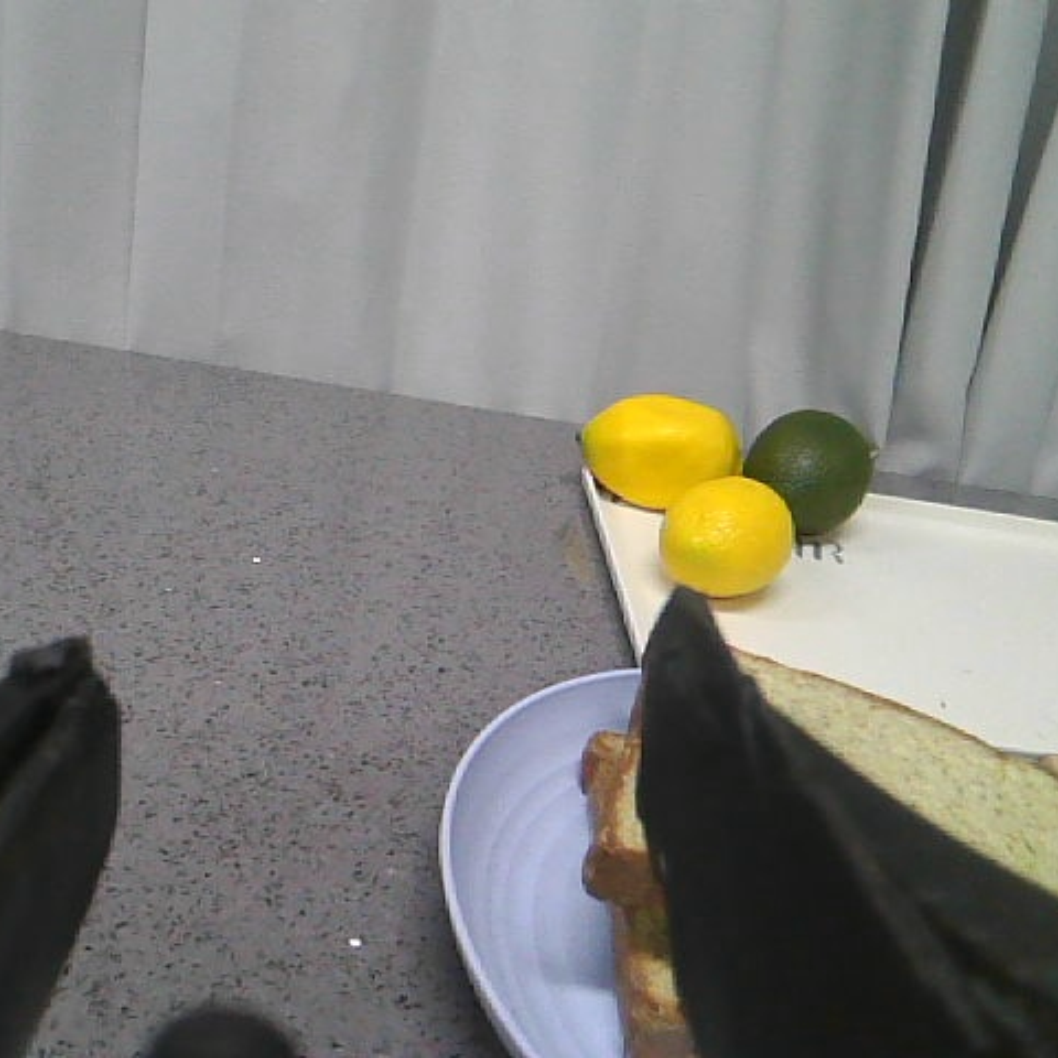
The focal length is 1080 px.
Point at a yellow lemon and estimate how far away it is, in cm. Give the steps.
Pixel: (728, 530)
Edge pixels: (660, 536), (792, 536)
Size in pixels = 792 − 660 = 132 px
True size ≈ 6.1 cm
Depth = focal length × true size / size in pixels = 1080 × 6.1 / 132 = 49.9 cm
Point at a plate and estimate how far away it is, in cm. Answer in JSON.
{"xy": [514, 836], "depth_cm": 33.8}
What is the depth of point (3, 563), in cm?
46.4
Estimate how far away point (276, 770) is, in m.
0.365
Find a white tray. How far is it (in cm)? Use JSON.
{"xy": [968, 616], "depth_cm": 54.3}
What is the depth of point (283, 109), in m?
0.687
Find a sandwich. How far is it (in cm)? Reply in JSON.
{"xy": [832, 876], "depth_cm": 7.9}
